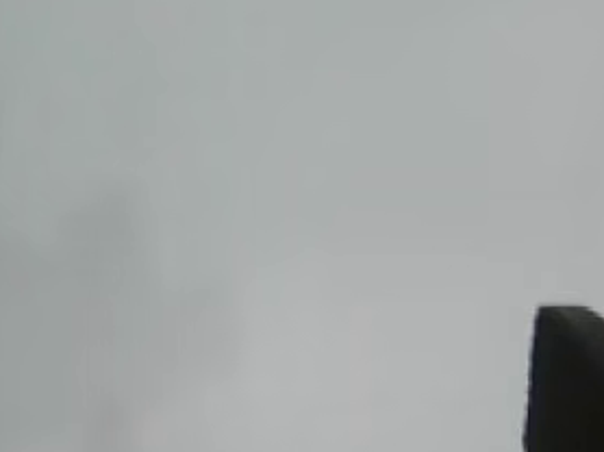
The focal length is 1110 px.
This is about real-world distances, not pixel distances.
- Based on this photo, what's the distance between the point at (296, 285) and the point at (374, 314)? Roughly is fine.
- 1 inch
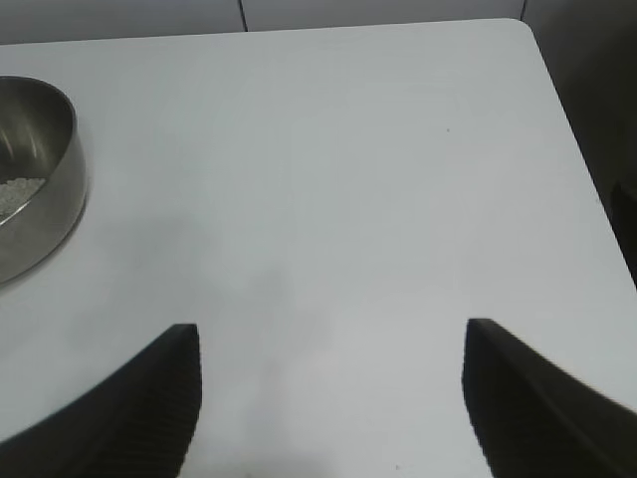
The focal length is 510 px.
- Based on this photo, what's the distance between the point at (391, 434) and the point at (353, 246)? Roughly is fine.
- 6 inches
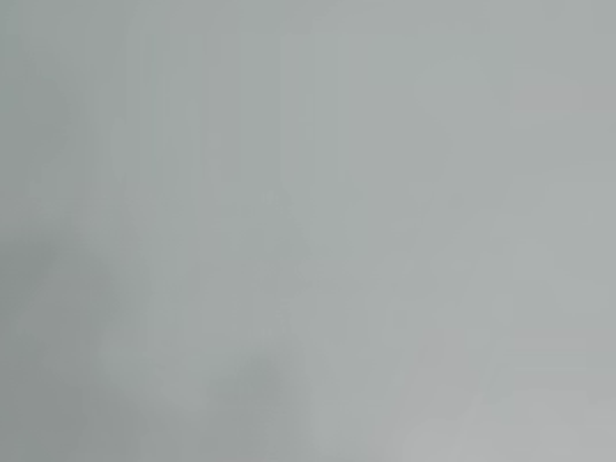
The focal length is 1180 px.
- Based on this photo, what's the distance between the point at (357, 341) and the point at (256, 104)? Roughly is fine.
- 5 inches
